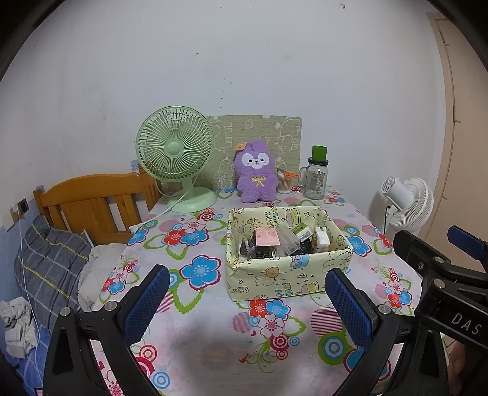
Turn the photo upside down with a half-turn. Is the purple plush bunny seen at [255, 162] then to the left or right of the green desk fan seen at [175, 139]?
=> Left.
If the image were flipped top-to-bottom, would the green cap seen at [319, 151] lie to the right or left of the green desk fan seen at [175, 139]?
=> Right.
